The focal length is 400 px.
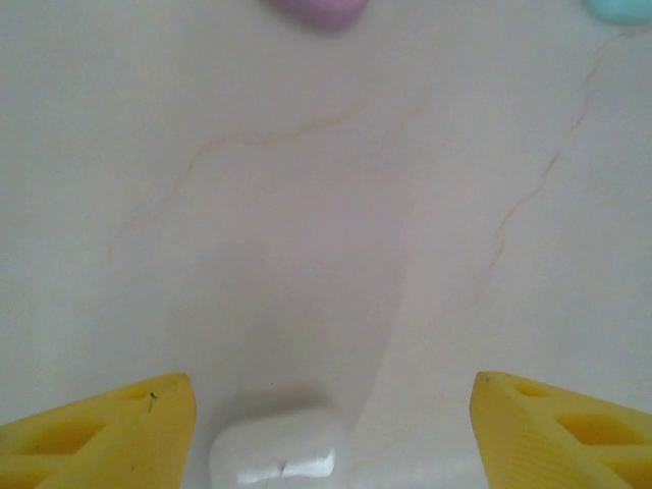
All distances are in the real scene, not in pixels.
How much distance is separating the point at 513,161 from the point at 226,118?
0.499ft

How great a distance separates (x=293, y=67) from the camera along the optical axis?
19.1 cm

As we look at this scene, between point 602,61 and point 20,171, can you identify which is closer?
point 20,171

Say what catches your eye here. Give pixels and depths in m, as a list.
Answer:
- white case (275, 458): 0.162 m

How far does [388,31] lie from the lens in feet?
0.667

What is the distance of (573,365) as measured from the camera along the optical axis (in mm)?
220

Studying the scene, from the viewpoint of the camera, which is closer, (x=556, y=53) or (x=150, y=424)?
(x=150, y=424)

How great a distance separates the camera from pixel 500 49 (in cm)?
21.8

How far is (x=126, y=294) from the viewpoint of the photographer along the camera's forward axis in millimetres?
171

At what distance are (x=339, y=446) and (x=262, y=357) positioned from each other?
5.2 centimetres

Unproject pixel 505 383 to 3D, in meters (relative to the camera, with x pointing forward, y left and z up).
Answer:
(0.082, -0.037, -0.029)

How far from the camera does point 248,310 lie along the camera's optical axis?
0.182 m

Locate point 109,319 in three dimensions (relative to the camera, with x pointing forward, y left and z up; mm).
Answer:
(169, 92, -32)

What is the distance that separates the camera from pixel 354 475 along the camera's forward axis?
18.9cm

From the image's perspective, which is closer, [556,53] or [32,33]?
[32,33]

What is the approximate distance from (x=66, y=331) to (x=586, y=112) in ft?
0.948

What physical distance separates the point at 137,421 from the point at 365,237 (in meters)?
0.141

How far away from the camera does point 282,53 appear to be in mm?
190
